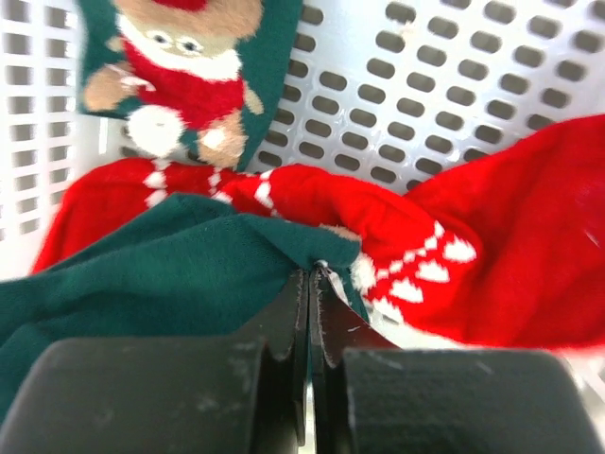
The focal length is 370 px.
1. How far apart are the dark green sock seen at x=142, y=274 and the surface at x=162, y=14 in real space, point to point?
I get 87 mm.
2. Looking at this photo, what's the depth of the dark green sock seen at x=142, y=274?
About 126 mm.
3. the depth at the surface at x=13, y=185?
Estimated at 144 mm.
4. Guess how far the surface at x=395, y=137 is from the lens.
Somewhere near 148 mm.
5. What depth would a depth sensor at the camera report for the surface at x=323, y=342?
76 mm.
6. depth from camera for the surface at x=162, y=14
It's about 120 mm away.
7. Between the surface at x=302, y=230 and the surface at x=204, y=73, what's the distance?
I get 66 mm.
